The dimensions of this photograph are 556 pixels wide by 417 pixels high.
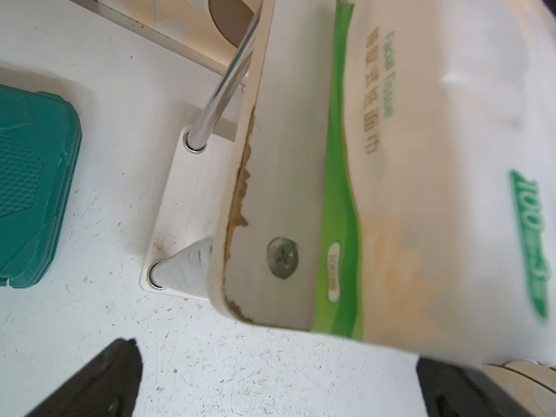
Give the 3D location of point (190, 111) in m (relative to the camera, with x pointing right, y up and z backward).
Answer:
(-0.137, 0.144, -0.455)

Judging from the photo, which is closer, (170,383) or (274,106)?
(274,106)

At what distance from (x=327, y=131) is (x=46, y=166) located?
324 mm

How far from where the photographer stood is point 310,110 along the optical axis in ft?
0.37

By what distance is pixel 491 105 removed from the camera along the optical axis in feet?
0.24

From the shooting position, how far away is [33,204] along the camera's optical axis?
29.8 cm

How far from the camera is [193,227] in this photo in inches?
14.39

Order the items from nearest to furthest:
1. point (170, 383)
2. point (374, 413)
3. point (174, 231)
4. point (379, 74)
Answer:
point (379, 74) → point (174, 231) → point (170, 383) → point (374, 413)

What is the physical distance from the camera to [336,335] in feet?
0.29

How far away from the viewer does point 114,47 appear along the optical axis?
41.6 centimetres

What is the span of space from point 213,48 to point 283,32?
0.43 metres

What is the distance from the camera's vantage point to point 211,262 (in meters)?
0.09

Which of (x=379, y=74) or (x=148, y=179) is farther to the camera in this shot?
(x=148, y=179)

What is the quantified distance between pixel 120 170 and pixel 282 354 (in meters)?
0.34

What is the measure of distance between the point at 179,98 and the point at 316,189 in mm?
412

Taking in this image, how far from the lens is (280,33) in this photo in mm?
113

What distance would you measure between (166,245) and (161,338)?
0.397 feet

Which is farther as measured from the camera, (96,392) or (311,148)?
(311,148)

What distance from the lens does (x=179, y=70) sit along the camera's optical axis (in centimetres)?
45.9

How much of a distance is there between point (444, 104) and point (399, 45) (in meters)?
0.03

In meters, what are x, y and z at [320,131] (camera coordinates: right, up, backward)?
(0.016, 0.028, -0.113)

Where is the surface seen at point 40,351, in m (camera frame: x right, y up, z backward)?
(-0.254, -0.142, -0.330)

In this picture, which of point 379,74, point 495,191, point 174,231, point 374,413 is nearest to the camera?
point 495,191
